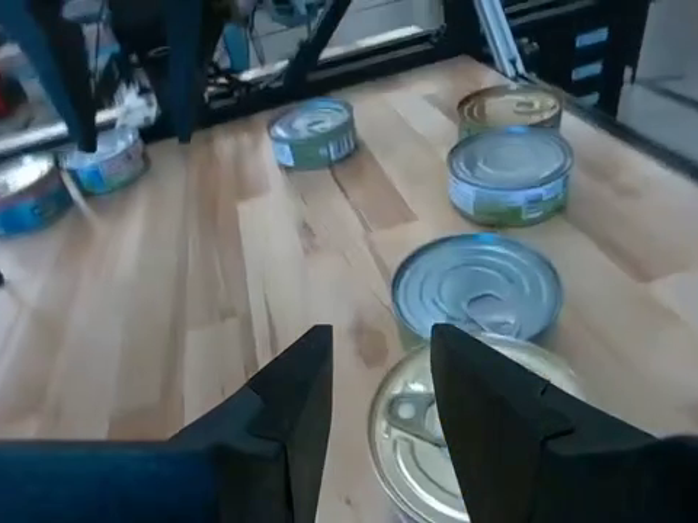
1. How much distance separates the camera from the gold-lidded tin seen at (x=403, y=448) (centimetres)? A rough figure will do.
Roughly 18 centimetres.
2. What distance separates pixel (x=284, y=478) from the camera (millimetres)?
55 millimetres.
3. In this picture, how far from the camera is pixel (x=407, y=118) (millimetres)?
The depth is 490 millimetres.
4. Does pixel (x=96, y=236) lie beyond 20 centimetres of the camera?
Yep
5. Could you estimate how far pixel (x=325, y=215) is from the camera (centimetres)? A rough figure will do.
About 38 centimetres.
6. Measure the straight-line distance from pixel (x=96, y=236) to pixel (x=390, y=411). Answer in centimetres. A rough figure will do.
Just about 35 centimetres.
